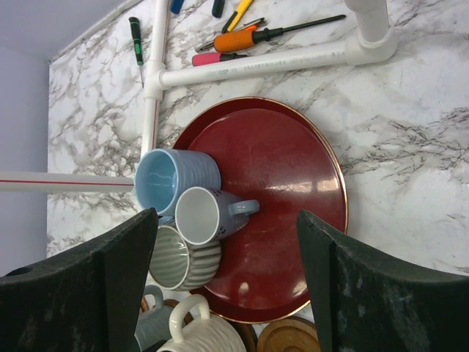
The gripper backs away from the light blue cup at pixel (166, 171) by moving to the right.
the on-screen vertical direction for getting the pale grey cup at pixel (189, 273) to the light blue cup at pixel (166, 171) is up
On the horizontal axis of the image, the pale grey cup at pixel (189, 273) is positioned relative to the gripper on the left.
